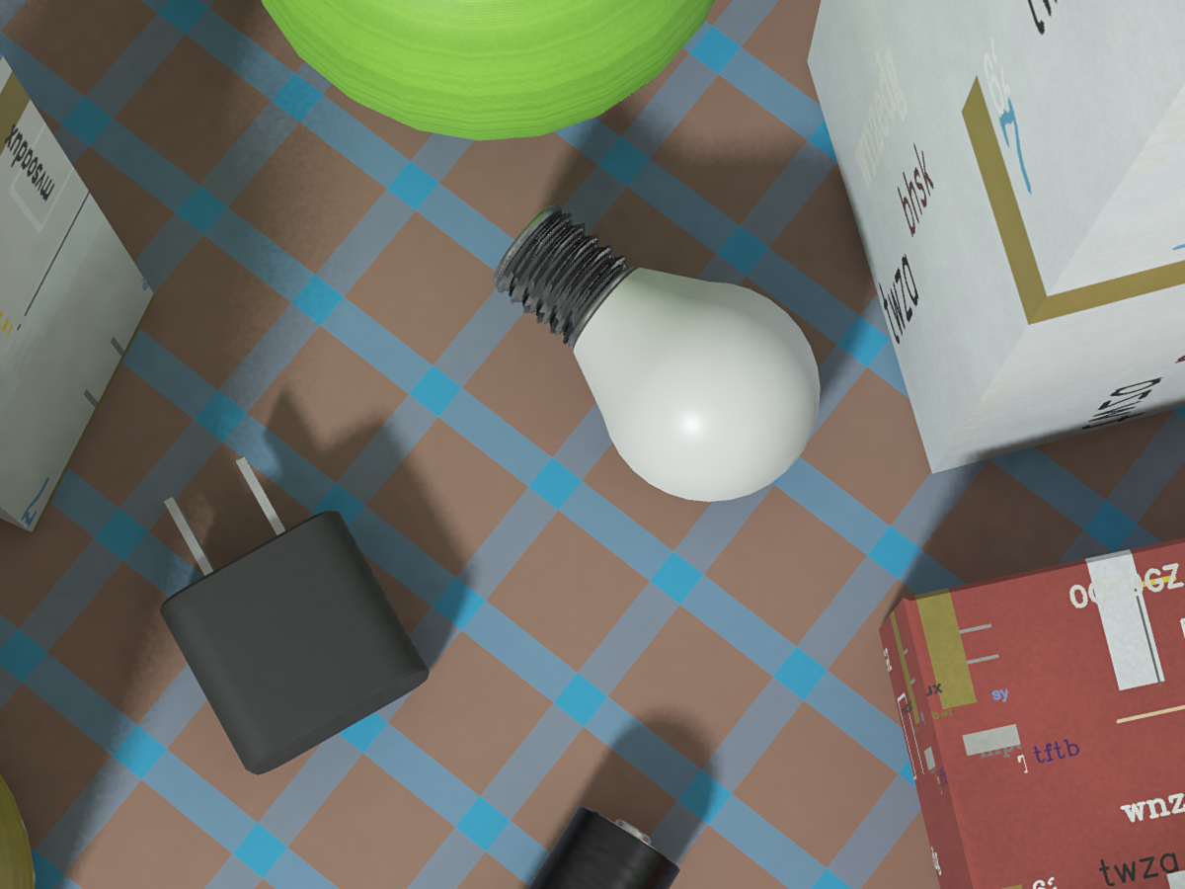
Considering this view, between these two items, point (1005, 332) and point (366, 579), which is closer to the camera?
point (1005, 332)

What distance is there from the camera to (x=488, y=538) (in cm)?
41.4

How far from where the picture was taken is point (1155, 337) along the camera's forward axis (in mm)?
353

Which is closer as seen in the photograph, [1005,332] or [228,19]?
[1005,332]

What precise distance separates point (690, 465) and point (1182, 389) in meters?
0.078

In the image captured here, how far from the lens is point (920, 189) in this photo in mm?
366

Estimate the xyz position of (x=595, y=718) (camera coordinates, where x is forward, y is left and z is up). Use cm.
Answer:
(40.8, -0.1, -4.3)

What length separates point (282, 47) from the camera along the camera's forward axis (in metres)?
0.431

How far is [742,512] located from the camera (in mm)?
415

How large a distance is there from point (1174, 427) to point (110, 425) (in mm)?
172

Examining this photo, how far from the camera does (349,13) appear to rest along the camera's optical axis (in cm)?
37.5

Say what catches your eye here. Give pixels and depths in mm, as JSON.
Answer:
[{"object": "bulb", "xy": [671, 362], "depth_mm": 387}]

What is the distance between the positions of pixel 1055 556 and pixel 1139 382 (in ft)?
0.131

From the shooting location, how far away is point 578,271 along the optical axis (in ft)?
1.313

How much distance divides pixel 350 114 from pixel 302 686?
0.324ft

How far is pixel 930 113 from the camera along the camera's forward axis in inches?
13.64

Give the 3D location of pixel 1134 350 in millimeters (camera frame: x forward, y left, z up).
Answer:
(358, -75, 13)

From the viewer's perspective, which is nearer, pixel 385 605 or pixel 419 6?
pixel 419 6
